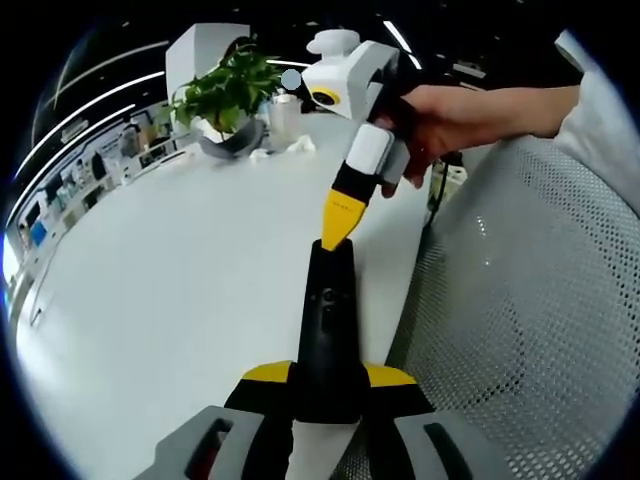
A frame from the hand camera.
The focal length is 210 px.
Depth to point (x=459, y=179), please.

around 74.5 centimeters

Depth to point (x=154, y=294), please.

around 16.1 centimeters

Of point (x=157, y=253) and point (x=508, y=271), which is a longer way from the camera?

point (x=157, y=253)

